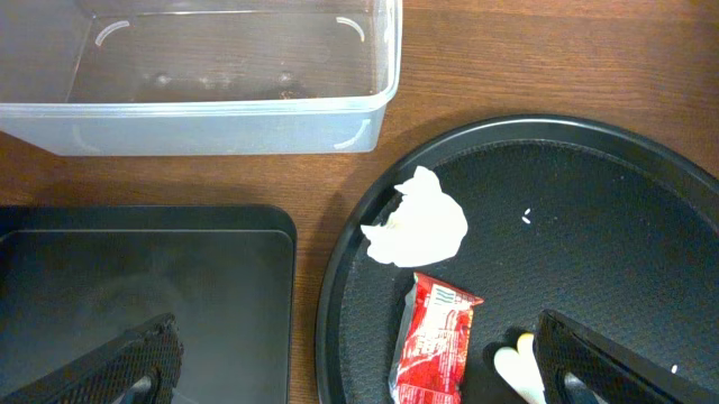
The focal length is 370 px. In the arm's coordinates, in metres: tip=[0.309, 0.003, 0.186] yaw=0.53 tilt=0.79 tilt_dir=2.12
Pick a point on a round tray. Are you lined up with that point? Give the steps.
Round tray: pixel (610, 262)
Where the gripper would land if lowered vertically: (364, 332)
Offset right in the picture ~ 0.199 m
Offset up in the picture ~ 0.055 m
Picture right, in the arm's axes = (cos(yaw), sin(yaw)) = (cos(0.53), sin(0.53)) = (0.863, 0.506)
Picture up, in the arm's axes = (-sin(yaw), cos(yaw)) = (-0.506, 0.863)
Move = offset right * picture right + offset up * picture up = 0.199 * (0.863, 0.506) + 0.055 * (-0.506, 0.863) = (0.144, 0.148) m
Goal = tip + move = (0.309, 0.003) + (0.144, 0.148) = (0.453, 0.151) m
Length of the move = sqrt(0.144**2 + 0.148**2) = 0.206 m
Lined up (within 0.02 m)? 0.206 >= 0.02, so no
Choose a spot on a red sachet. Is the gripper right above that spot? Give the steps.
Red sachet: pixel (433, 338)
Where the gripper would land if lowered vertically: (364, 332)
Offset right in the picture ~ 0.050 m
Offset up in the picture ~ -0.004 m
Picture right, in the arm's axes = (cos(yaw), sin(yaw)) = (cos(0.53), sin(0.53)) = (0.863, 0.506)
Picture up, in the arm's axes = (-sin(yaw), cos(yaw)) = (-0.506, 0.863)
Move = offset right * picture right + offset up * picture up = 0.050 * (0.863, 0.506) + (-0.004) * (-0.506, 0.863) = (0.045, 0.022) m
Goal = tip + move = (0.309, 0.003) + (0.045, 0.022) = (0.354, 0.025) m
Length of the move = sqrt(0.045**2 + 0.022**2) = 0.050 m
Lined up (within 0.02 m)? 0.050 >= 0.02, so no
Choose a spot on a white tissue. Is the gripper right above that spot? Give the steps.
White tissue: pixel (418, 240)
Where the gripper would land if lowered vertically: (364, 332)
Offset right in the picture ~ 0.039 m
Offset up in the picture ~ 0.062 m
Picture right, in the arm's axes = (cos(yaw), sin(yaw)) = (cos(0.53), sin(0.53)) = (0.863, 0.506)
Picture up, in the arm's axes = (-sin(yaw), cos(yaw)) = (-0.506, 0.863)
Move = offset right * picture right + offset up * picture up = 0.039 * (0.863, 0.506) + 0.062 * (-0.506, 0.863) = (0.002, 0.073) m
Goal = tip + move = (0.309, 0.003) + (0.002, 0.073) = (0.311, 0.076) m
Length of the move = sqrt(0.002**2 + 0.073**2) = 0.073 m
Lined up (within 0.02 m)? 0.073 >= 0.02, so no
